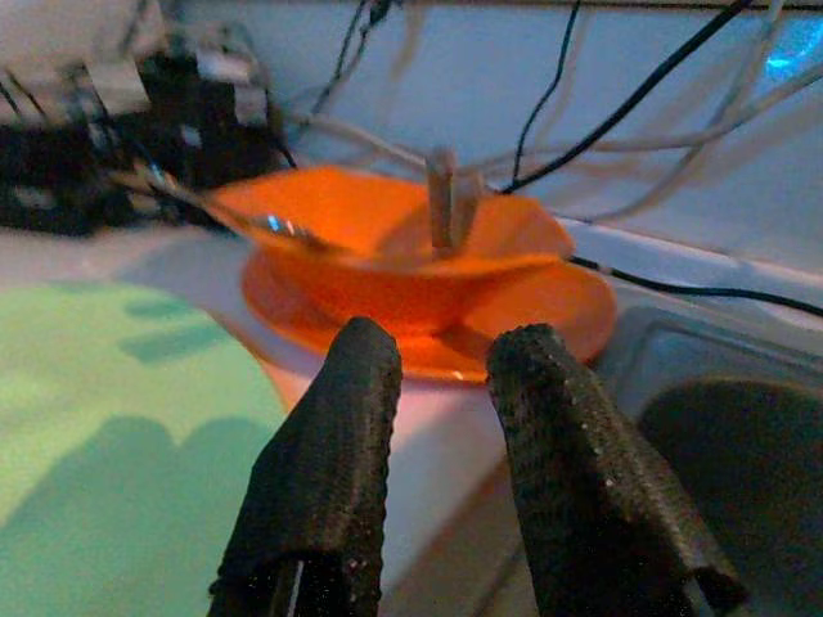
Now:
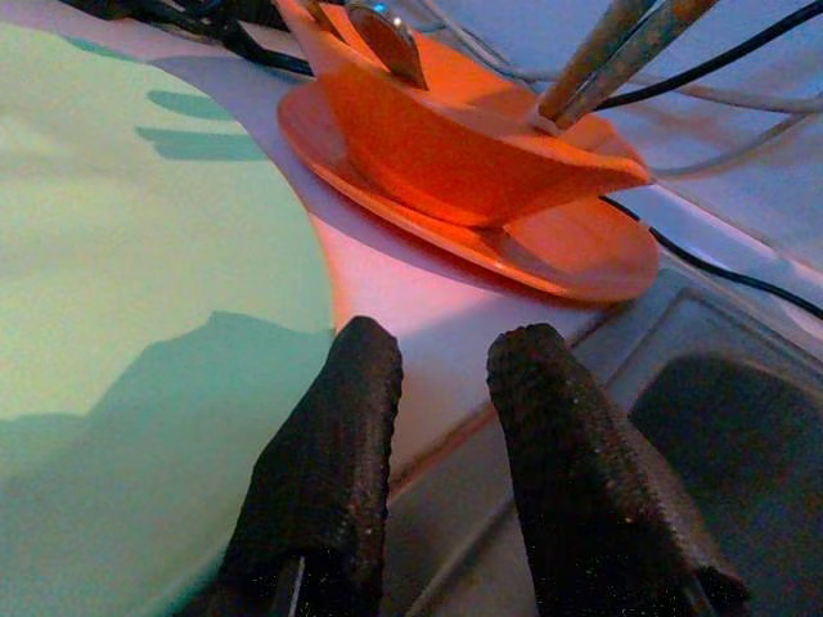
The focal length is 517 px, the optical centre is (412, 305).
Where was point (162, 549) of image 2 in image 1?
out of view
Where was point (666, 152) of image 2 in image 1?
[604, 197]
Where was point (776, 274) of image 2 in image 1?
[741, 278]
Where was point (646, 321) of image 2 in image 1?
[617, 369]
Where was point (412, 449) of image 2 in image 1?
[394, 574]
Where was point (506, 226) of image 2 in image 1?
[462, 322]
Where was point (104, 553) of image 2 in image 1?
out of view
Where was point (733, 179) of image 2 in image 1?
[671, 205]
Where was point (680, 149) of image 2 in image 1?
[616, 192]
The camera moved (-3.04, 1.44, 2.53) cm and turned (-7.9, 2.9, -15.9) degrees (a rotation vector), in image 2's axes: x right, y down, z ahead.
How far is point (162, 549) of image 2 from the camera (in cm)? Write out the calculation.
In image 1: out of view, so can't triangulate
Depth ≈ 7.6 cm
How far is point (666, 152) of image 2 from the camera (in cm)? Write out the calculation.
In image 1: (604, 197)
Lens distortion: small
Without the rotation = (604, 197) rotated by (7.9, -2.9, 15.9) degrees = (613, 179)
Shift in x = 613 - 666 = -53 px
Pixels from centre = 613 - 412 = 201 px
Depth = (focal length * move right - pixels from centre * move ahead) / shift = (517 * (-3.04) - 201 * 2.53) / (-53) = (-1571.68 - 508.53) / (-53) = -2080.21 / (-53) = 39.2 cm
